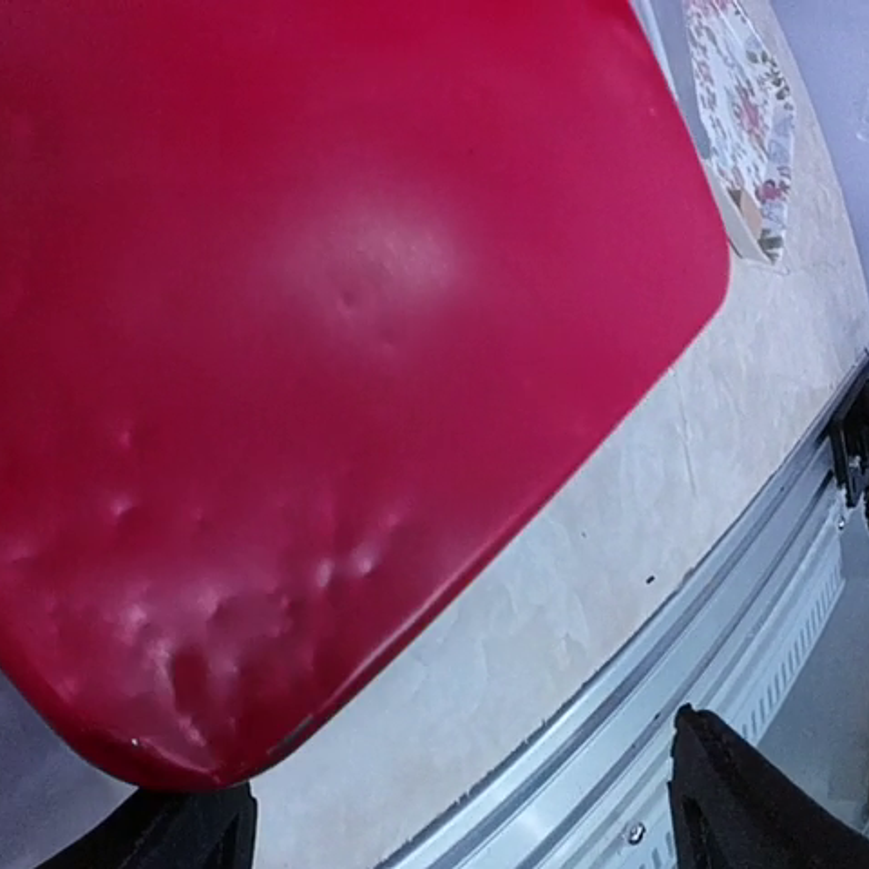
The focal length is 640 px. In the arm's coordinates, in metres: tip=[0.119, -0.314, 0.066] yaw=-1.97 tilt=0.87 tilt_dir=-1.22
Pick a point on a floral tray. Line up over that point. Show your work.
Floral tray: at (746, 107)
Where the gripper would land: (460, 752)
Error right in the image ~ 0.299 m
Error up in the image ~ 0.284 m
Image right, in the arm's axes = (cos(yaw), sin(yaw)) = (cos(-1.97), sin(-1.97)) = (-0.389, -0.921)
Image up, in the arm's axes = (-sin(yaw), cos(yaw)) = (0.921, -0.389)
Move = error right * image right + error up * image up = 0.299 * (-0.389, -0.921) + 0.284 * (0.921, -0.389) = (0.145, -0.386) m
Target = tip + move = (0.119, -0.314) + (0.145, -0.386) = (0.264, -0.700) m
Length of the move = sqrt(0.145**2 + (-0.386)**2) = 0.412 m
Already lined up (within 0.02 m)? 0.412 >= 0.02, so no
